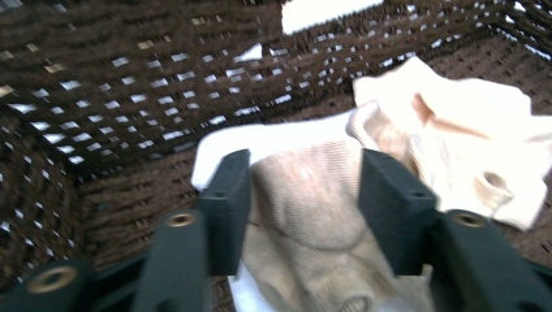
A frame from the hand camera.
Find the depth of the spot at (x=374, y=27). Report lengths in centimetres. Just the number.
18.9
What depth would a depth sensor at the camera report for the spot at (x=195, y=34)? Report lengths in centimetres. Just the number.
14.3
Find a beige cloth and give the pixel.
(x=306, y=228)
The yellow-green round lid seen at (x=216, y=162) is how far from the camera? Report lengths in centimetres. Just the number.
Not found.
